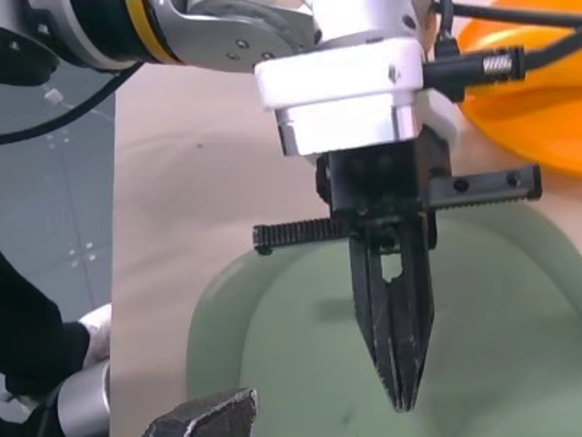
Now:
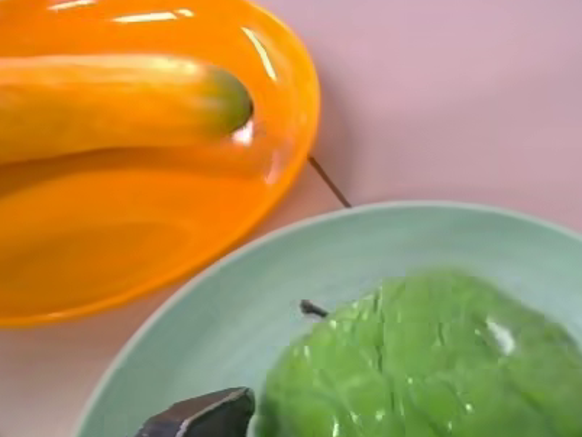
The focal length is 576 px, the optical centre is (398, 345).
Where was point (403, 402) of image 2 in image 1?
out of view
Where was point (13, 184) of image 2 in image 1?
[560, 99]
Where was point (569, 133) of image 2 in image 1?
out of view
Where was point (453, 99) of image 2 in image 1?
out of view
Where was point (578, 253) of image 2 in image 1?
out of view
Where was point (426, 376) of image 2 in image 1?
out of view
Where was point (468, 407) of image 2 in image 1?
out of view
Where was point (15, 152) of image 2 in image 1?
[574, 78]
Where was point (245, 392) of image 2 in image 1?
on the gripper
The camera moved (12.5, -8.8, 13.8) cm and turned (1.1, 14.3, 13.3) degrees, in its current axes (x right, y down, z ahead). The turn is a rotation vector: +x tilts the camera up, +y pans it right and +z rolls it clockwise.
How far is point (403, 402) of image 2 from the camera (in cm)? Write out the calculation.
In image 1: out of view, so can't triangulate
Estimated depth ~ 8.4 cm
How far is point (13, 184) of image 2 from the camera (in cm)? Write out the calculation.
In image 1: (560, 99)
Lens distortion: small
With the camera's turn undone = (560, 99) rotated by (-1.1, -14.3, -13.3) degrees = (356, 105)
Disparity in x = 356 - 13 = 343 px
Pixels from centre = 356 - 398 = -42 px
Depth = (focal length * move right - pixels from centre * move ahead) / disparity = (576 * 12.5 - (-42) * 13.8) / 343 = (7200 - (-579.6)) / 343 = 7779.6 / 343 = 22.7 cm
